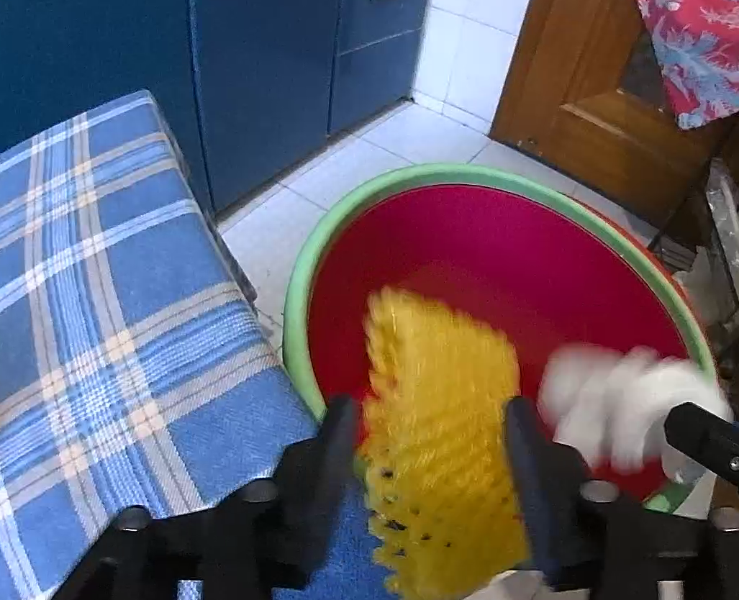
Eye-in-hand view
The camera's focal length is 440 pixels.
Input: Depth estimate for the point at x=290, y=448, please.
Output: about 10 centimeters
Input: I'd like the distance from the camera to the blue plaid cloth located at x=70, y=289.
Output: about 19 centimeters
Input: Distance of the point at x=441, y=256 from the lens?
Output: about 32 centimeters
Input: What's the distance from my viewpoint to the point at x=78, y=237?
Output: about 21 centimeters
